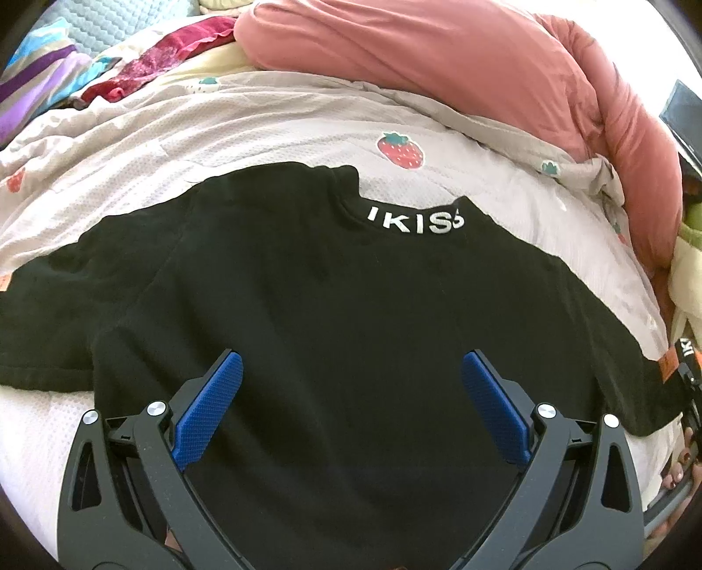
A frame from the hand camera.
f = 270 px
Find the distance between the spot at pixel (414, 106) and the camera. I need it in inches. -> 13.6 inches.
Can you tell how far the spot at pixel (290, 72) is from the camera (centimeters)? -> 33.3 centimeters.
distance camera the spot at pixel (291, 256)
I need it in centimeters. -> 17.4 centimeters.
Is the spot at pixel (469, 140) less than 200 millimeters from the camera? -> No.
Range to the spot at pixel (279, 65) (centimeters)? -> 34.6 centimeters.
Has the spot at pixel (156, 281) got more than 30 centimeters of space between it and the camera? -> No.
